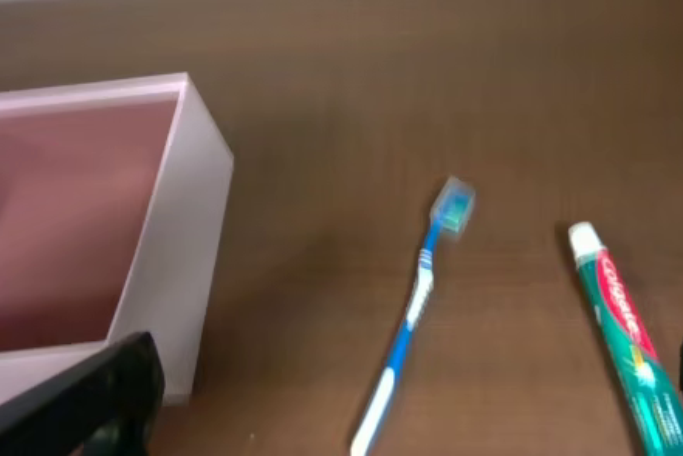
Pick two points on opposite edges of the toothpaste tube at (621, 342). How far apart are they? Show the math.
True size ≈ 2.3 cm
Edges: (608, 348), (646, 334)
Size in pixels = √((646 − 608)² + (348 − 334)²) = 40 px
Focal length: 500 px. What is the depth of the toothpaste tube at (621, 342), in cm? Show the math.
Distance from the camera = focal length × true size / size in pixels = 500 × 2.3 / 40 = 28.8 cm
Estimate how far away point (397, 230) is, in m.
0.367
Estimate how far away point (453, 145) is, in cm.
41.2
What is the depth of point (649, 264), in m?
0.333
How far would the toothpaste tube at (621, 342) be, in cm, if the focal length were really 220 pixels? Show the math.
Distance from the camera = focal length × true size / size in pixels = 220 × 2.3 / 40 = 12.6 cm
